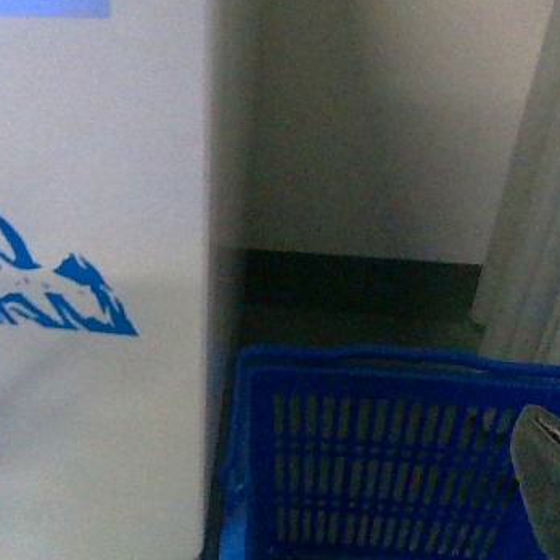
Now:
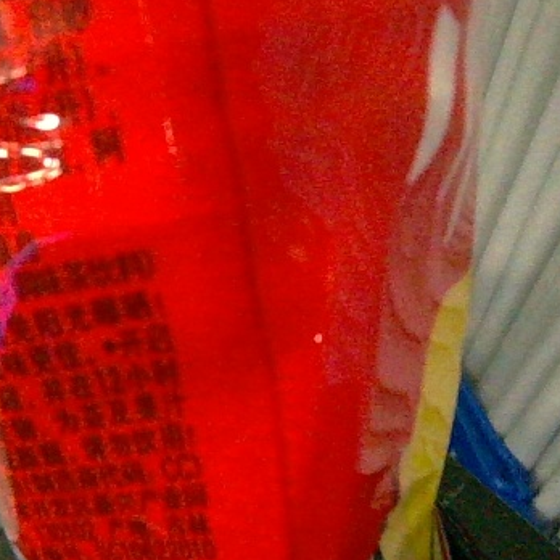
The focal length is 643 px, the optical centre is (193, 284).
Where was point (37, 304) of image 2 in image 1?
out of view
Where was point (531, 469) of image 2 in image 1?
out of view
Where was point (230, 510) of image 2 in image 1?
out of view
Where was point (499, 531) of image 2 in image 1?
on the gripper
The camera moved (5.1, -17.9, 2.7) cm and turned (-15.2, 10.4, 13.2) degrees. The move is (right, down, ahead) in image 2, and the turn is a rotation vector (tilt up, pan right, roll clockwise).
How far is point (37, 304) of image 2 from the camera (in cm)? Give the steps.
In image 1: out of view, so can't triangulate
Depth ≈ 6.1 cm
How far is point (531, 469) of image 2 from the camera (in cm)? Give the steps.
In image 1: out of view, so can't triangulate
Depth ≈ 39.8 cm
